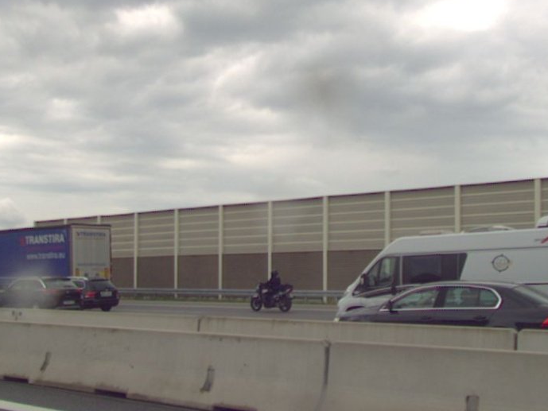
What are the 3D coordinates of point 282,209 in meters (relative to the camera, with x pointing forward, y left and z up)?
(47.07, -0.46, -0.28)

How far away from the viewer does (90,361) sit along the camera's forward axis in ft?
31.8

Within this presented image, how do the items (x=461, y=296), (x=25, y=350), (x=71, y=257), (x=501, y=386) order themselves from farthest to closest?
(x=71, y=257), (x=461, y=296), (x=25, y=350), (x=501, y=386)

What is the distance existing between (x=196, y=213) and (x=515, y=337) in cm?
4135

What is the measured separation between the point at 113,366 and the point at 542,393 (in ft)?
17.1

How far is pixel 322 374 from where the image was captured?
755cm

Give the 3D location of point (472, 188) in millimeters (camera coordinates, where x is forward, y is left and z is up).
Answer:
(39702, -9691, 789)

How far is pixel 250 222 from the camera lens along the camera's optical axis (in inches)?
1908

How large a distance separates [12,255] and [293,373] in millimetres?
36412

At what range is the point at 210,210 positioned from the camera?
5052cm

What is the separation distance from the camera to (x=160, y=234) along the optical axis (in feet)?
175

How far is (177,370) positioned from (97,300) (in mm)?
23516

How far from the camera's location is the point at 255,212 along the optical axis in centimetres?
4829

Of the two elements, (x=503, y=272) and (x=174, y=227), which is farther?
(x=174, y=227)

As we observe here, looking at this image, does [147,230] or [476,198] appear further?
[147,230]

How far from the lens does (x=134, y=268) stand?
54513 millimetres

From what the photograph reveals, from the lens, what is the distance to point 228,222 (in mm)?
49548

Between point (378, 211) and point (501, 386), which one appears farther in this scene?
point (378, 211)

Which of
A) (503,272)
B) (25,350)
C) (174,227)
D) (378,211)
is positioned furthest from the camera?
(174,227)

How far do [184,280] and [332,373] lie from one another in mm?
44681

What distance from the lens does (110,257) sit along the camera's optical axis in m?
39.5

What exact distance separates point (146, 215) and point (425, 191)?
21026 millimetres

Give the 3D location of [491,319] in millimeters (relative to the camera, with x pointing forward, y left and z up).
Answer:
(13202, -3593, -1853)
